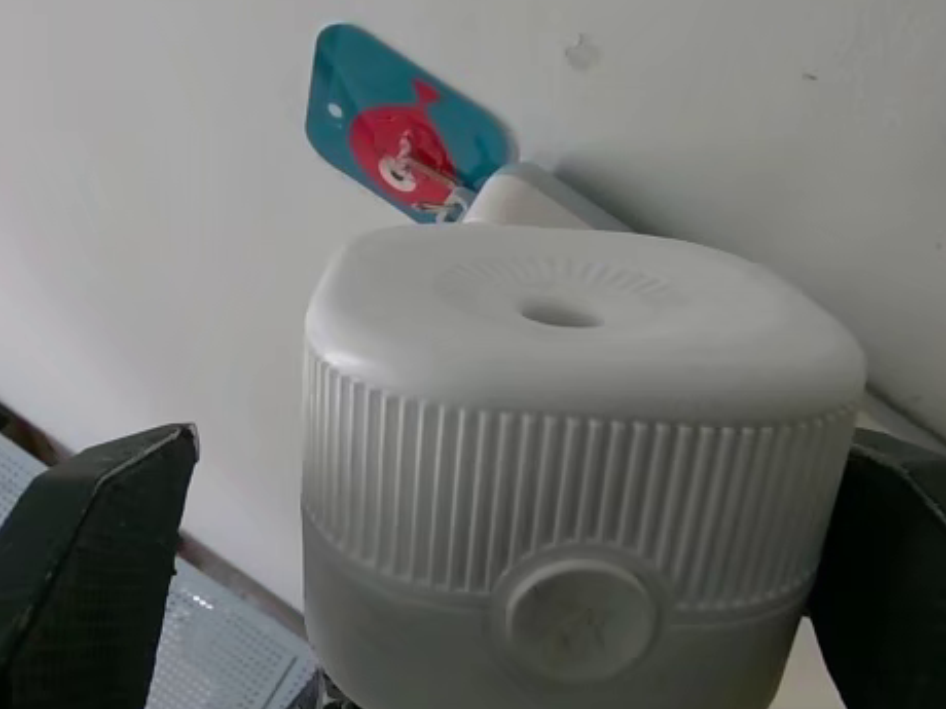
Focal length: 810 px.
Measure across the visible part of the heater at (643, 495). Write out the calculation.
Real size: about 5.0 cm
Edge pixels: (303, 471), (830, 509)
Size in the image = sqrt((830 - 303)^2 + (509 - 471)^2) = 528 px
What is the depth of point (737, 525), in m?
0.070
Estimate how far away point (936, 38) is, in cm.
13.8
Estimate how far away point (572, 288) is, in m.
0.086
